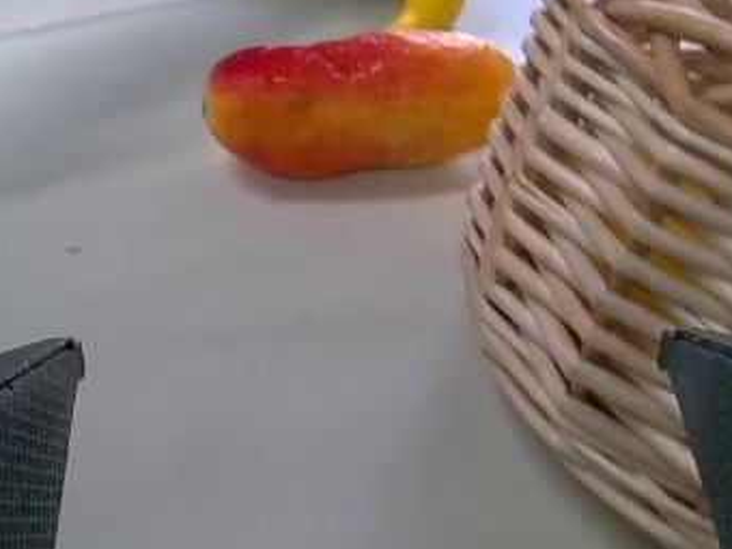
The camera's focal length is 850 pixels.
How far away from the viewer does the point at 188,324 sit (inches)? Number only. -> 9.5
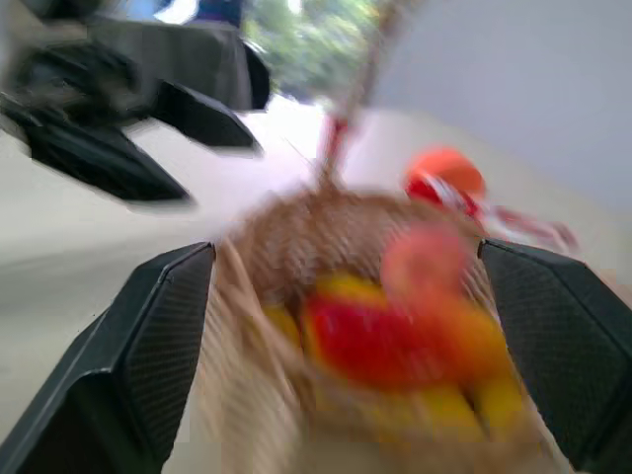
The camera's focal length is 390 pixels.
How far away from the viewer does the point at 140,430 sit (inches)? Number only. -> 2.4
